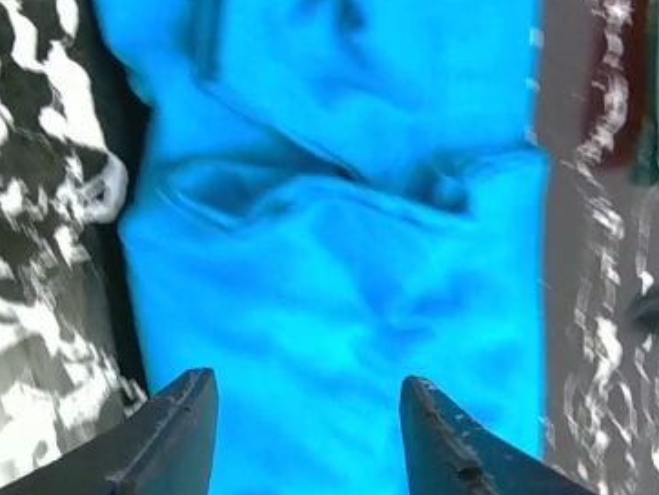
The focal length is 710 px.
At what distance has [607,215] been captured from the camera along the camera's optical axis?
16.88 inches

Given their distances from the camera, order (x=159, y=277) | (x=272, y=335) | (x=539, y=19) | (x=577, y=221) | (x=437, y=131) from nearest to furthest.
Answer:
(x=159, y=277), (x=272, y=335), (x=437, y=131), (x=539, y=19), (x=577, y=221)

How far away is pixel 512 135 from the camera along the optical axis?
33.9 centimetres

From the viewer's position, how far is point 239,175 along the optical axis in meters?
0.228

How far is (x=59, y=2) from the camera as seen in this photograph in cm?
20.9

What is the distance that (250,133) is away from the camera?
0.235 m

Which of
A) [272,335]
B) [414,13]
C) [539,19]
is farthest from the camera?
[539,19]

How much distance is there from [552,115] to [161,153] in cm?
23.9

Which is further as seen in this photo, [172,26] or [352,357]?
[352,357]

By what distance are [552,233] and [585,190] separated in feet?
0.129

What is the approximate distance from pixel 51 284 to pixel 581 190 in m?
0.302

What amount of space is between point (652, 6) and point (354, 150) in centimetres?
28.5

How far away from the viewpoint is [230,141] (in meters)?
0.231

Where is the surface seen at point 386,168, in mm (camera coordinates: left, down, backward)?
(-22, -30, -273)

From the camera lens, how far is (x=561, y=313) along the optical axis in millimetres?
405

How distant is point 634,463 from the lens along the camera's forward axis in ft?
1.598

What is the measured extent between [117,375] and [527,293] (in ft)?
0.688

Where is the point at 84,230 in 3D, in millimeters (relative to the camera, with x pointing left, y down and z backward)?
(76, -5, -219)

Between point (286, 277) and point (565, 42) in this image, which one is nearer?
point (286, 277)

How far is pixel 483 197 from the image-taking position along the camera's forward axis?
322 mm

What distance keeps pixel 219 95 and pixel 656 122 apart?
33.9 centimetres

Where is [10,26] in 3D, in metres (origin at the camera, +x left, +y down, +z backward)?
(0.090, -0.062, -0.201)

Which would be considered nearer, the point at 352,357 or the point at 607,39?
the point at 352,357
